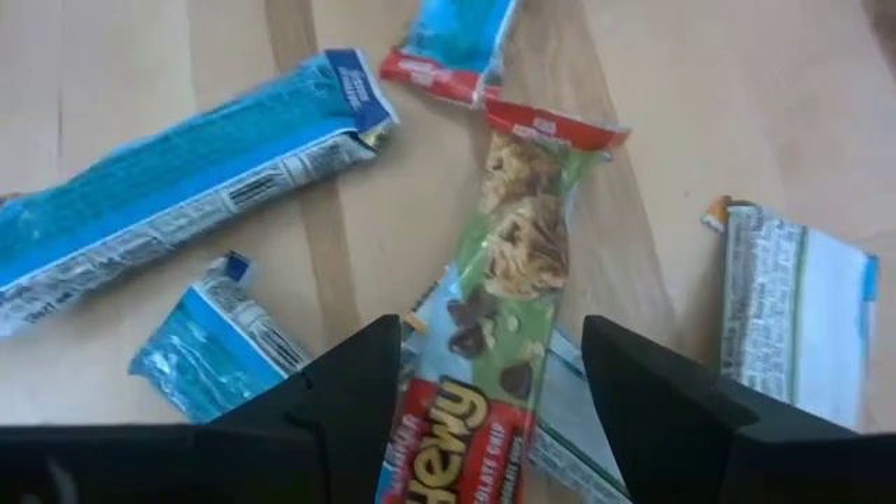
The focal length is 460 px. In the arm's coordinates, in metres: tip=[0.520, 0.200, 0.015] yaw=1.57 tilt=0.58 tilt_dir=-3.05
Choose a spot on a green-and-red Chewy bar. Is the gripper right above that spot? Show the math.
Green-and-red Chewy bar: at (504, 300)
Going straight down, the gripper lands at: (494, 332)
Error right in the picture ≈ 0.002 m
Error up in the picture ≈ 0.007 m
Picture right, in the arm's axes = (cos(yaw), sin(yaw)) = (cos(1.57), sin(1.57)) = (0.001, 1.000)
Picture up, in the arm's axes = (-sin(yaw), cos(yaw)) = (-1.000, 0.001)
Move = error right × picture right + error up × picture up = 0.002 × (0.001, 1.000) + 0.007 × (-1.000, 0.001) = (-0.007, 0.002) m
New position = tip + move = (0.520, 0.200) + (-0.007, 0.002) = (0.513, 0.202) m
Distance to move = √((-0.007)² + 0.002²) = 0.007 m
Lined up (within 0.02 m)? 0.007 < 0.02, so yes
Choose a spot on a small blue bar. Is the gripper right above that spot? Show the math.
Small blue bar: at (448, 35)
Going straight down, the gripper lands at: (494, 332)
Error right in the picture ≈ -0.012 m
Error up in the picture ≈ 0.088 m
Picture right, in the arm's axes = (cos(yaw), sin(yaw)) = (cos(1.57), sin(1.57)) = (0.001, 1.000)
Picture up, in the arm's axes = (-sin(yaw), cos(yaw)) = (-1.000, 0.001)
Move = error right × picture right + error up × picture up = -0.012 × (0.001, 1.000) + 0.088 × (-1.000, 0.001) = (-0.088, -0.012) m
New position = tip + move = (0.520, 0.200) + (-0.088, -0.012) = (0.432, 0.188) m
Distance to move = √((-0.088)² + (-0.012)²) = 0.089 m
Lined up (within 0.02 m)? 0.089 ≥ 0.02, so no
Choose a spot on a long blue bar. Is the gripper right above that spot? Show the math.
Long blue bar: at (170, 184)
Going straight down, the gripper lands at: (494, 332)
Error right in the picture ≈ -0.087 m
Error up in the picture ≈ 0.039 m
Picture right, in the arm's axes = (cos(yaw), sin(yaw)) = (cos(1.57), sin(1.57)) = (0.001, 1.000)
Picture up, in the arm's axes = (-sin(yaw), cos(yaw)) = (-1.000, 0.001)
Move = error right × picture right + error up × picture up = -0.087 × (0.001, 1.000) + 0.039 × (-1.000, 0.001) = (-0.039, -0.087) m
New position = tip + move = (0.520, 0.200) + (-0.039, -0.087) = (0.481, 0.113) m
Distance to move = √((-0.039)² + (-0.087)²) = 0.095 m
Lined up (within 0.02 m)? 0.095 ≥ 0.02, so no
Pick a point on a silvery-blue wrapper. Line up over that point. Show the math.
Silvery-blue wrapper: at (784, 322)
Going straight down, the gripper lands at: (494, 332)
Error right in the picture ≈ 0.069 m
Error up in the picture ≈ 0.002 m
Picture right, in the arm's axes = (cos(yaw), sin(yaw)) = (cos(1.57), sin(1.57)) = (0.001, 1.000)
Picture up, in the arm's axes = (-sin(yaw), cos(yaw)) = (-1.000, 0.001)
Move = error right × picture right + error up × picture up = 0.069 × (0.001, 1.000) + 0.002 × (-1.000, 0.001) = (-0.002, 0.069) m
New position = tip + move = (0.520, 0.200) + (-0.002, 0.069) = (0.518, 0.269) m
Distance to move = √((-0.002)² + 0.069²) = 0.069 m
Lined up before moving (within 0.02 m)? 0.069 ≥ 0.02, so no
